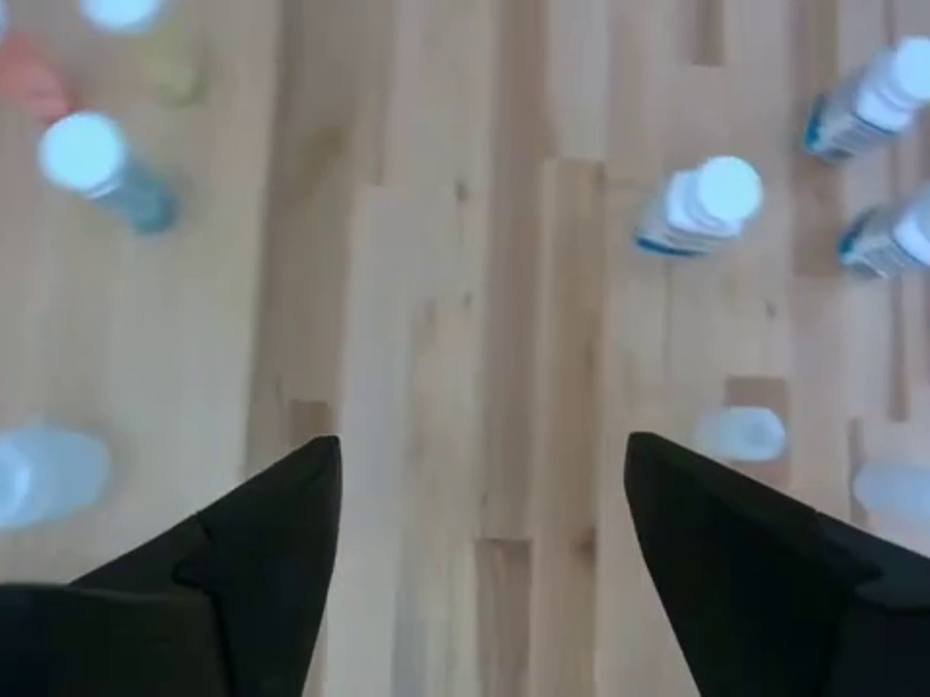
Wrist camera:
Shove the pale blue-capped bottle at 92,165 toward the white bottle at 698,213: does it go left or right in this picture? Right.
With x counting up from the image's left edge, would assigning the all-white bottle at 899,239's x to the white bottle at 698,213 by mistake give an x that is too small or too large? Too large.
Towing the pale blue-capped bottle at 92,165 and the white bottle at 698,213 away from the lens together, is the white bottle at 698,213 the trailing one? No.
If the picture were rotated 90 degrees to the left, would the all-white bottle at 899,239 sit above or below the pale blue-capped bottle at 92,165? Above.
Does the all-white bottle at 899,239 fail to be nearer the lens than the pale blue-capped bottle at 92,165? Yes.
